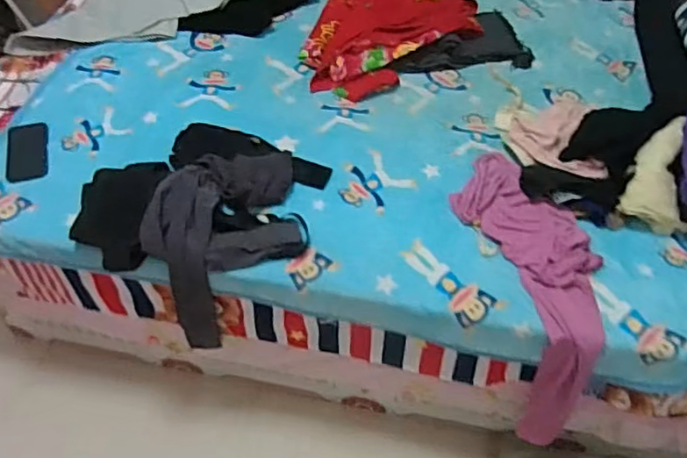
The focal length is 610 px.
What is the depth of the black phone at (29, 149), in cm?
132.8
